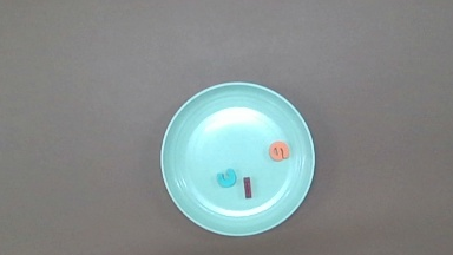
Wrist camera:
1. How wide is the green plate at column 222, row 159 from the gripper's point of view? No need to be exact.
20 cm
